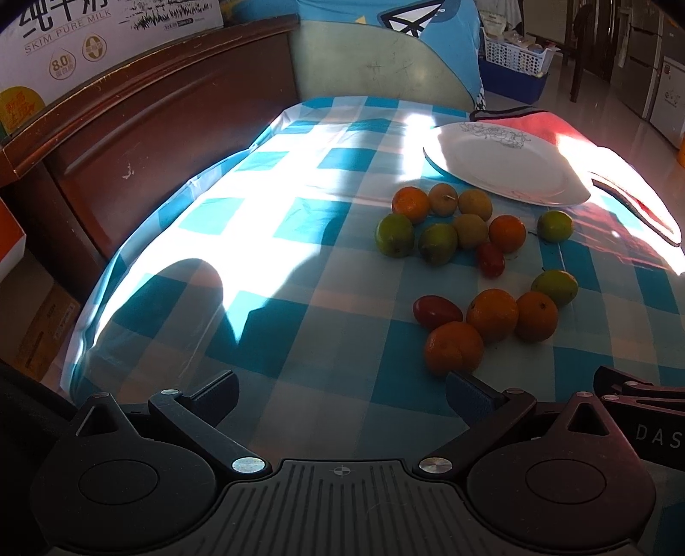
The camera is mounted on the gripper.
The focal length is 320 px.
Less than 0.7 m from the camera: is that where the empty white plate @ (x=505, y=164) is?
yep
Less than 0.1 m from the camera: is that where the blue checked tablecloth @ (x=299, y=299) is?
nope
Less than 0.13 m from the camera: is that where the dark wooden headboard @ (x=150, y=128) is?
nope
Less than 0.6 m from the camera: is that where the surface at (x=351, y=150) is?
yep
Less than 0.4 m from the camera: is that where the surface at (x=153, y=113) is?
yep
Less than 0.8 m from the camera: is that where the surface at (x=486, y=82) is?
nope
